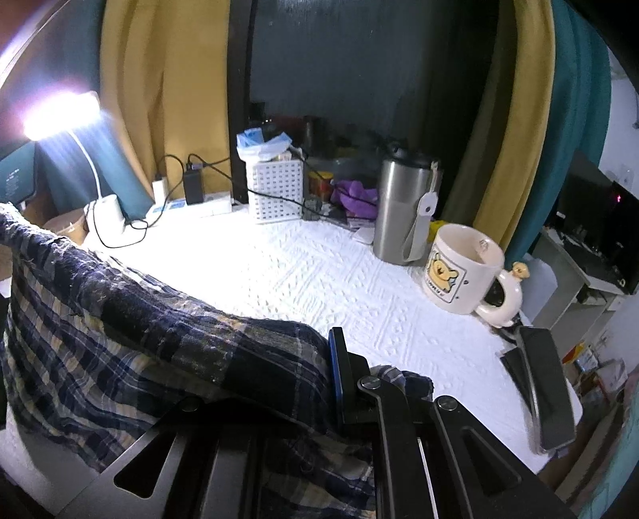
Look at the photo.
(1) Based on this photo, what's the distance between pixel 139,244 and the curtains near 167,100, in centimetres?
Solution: 28.4 centimeters
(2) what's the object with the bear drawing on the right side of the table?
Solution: It's a white mug.
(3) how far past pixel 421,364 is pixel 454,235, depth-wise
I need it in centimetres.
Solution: 6.8 centimeters
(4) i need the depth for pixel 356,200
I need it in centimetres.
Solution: 40.2 centimeters
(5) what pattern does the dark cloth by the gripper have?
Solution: It has a plaid check pattern.
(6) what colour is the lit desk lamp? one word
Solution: White
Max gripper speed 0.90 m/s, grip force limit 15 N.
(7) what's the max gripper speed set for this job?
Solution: 0.90 m/s
